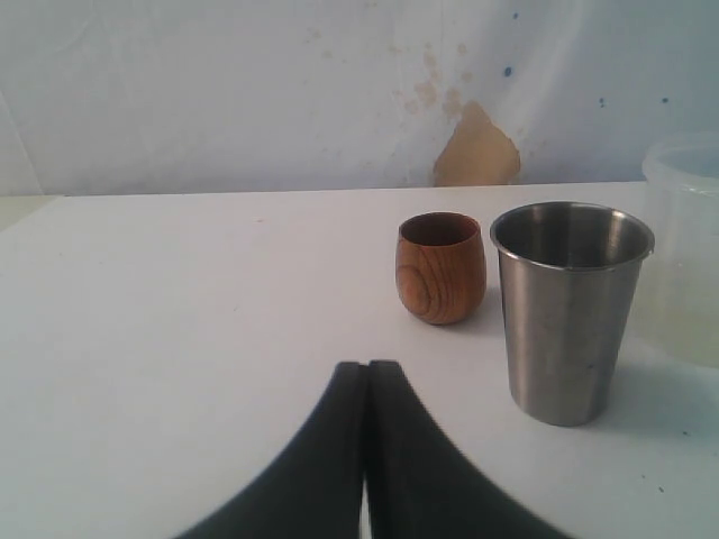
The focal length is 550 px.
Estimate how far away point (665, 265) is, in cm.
37.0
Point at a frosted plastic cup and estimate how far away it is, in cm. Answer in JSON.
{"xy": [675, 314], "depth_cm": 37.8}
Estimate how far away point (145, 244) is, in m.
0.630
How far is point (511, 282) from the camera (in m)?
0.307
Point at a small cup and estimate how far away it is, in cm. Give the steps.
Pixel: (440, 270)
Edges: (440, 212), (440, 323)
Size in pixels = 323 - 212 = 111 px
Real size: about 8.7 cm
Distance = focal length * real size / size in pixels = 550 * 8.7 / 111 = 43.1 cm
